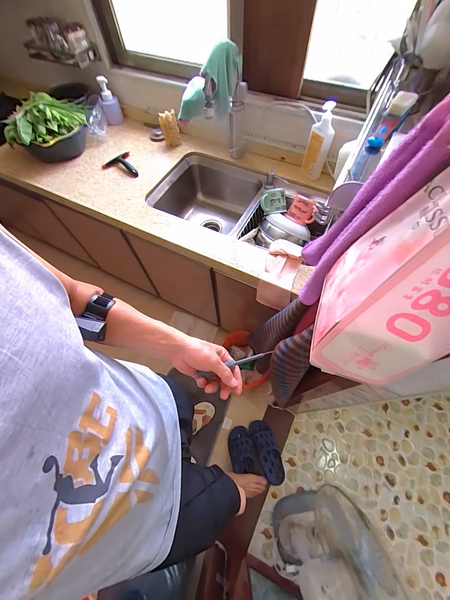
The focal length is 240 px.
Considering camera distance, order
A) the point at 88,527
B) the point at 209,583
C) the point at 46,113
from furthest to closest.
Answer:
the point at 46,113
the point at 209,583
the point at 88,527

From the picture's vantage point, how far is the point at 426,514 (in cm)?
106.2

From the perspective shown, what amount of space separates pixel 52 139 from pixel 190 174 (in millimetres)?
561

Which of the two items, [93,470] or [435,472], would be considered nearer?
[93,470]

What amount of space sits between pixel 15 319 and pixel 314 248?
45.0 cm

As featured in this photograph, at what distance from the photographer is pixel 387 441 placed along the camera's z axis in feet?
3.897

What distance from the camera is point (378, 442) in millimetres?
1190

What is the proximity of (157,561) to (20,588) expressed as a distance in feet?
1.007

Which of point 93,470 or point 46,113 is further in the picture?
point 46,113

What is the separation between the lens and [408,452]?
3.789 ft

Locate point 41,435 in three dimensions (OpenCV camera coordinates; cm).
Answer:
(-16.4, 12.0, 21.2)

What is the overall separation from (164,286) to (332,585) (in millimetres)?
1283

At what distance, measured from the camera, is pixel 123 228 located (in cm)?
90.7

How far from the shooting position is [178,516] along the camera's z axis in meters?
0.462

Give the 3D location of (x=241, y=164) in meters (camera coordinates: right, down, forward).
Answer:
(0.071, -0.572, 1.007)

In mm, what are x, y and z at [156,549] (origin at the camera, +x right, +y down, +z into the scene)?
(-117, 427, 407)

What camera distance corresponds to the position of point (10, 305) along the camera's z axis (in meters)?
0.209

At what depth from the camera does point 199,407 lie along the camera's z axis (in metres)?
1.231

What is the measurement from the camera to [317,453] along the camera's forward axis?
3.790 feet

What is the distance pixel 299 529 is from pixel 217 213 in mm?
1447

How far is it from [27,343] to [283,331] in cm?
53.5

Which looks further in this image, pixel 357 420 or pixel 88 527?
pixel 357 420

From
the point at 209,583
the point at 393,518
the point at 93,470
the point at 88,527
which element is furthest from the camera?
the point at 393,518
